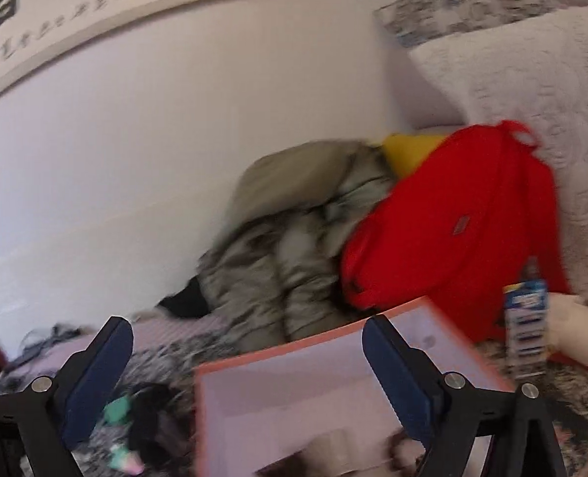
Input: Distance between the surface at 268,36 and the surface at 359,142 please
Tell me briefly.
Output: Measured point to point, the surface at 268,36 and the surface at 359,142 are 43.0 centimetres apart.
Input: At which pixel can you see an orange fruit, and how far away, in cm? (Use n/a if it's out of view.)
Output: n/a
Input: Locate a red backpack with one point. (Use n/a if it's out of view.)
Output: 452,237
